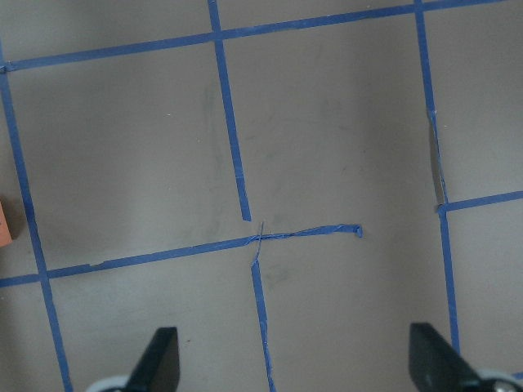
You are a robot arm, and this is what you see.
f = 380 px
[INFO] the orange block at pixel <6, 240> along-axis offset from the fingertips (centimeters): 24.2
